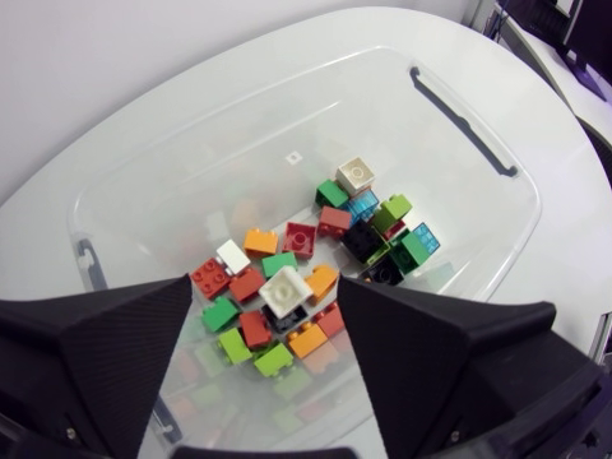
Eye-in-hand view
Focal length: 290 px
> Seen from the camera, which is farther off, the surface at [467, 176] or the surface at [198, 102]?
the surface at [198, 102]
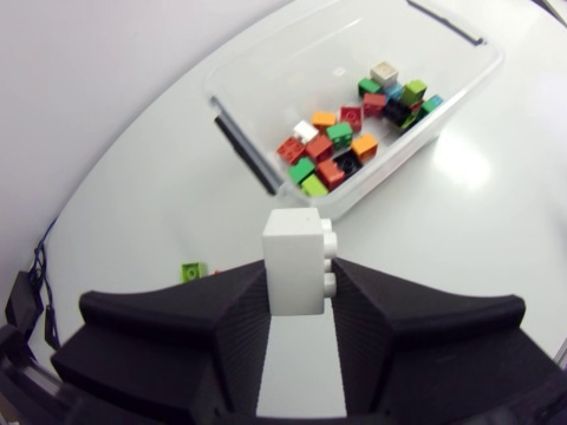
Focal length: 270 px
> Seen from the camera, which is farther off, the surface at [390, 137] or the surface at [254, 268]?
the surface at [390, 137]
